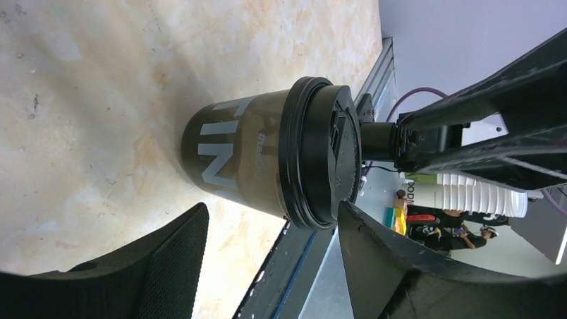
Operator: What lateral offset do the fingertips have to make up to be aligned with the black lid? No need to be exact.
Robot: 0.02 m to the right
Operator: Fingertips to the cup seen at [271, 152], what's the distance? No need to be exact.
Robot: 0.03 m
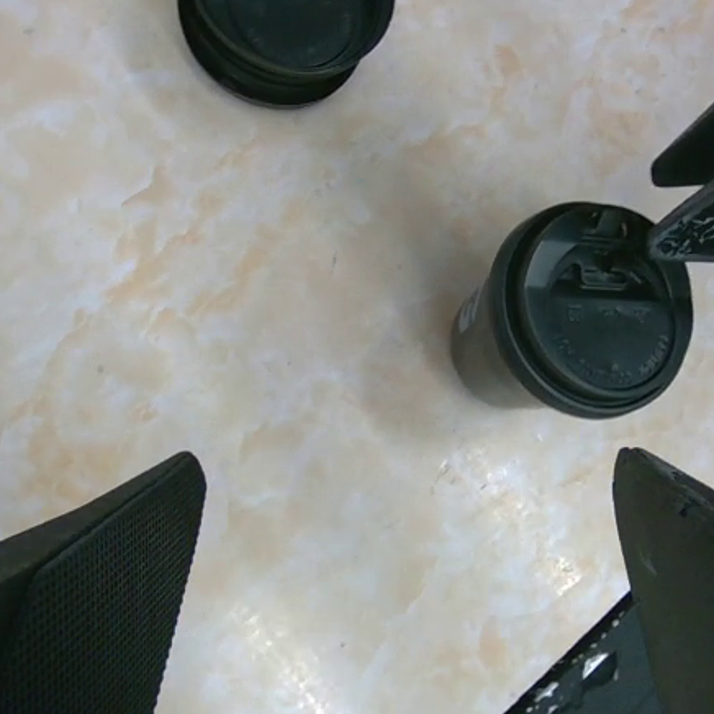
Operator: What lateral offset do the fingertips have to make up to be aligned with the black lid seen at [277, 35]? No need to be exact.
Robot: 0.06 m to the left
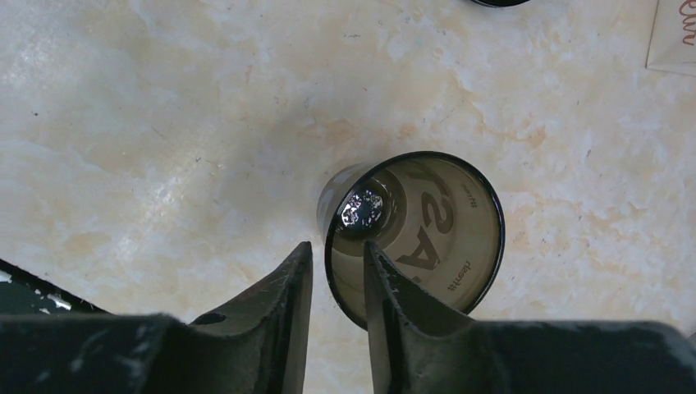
Operator: What lateral offset do the fingertips have to make up to be aligned with the cup seen at [414, 203]? No need to be exact.
Robot: 0.05 m to the right
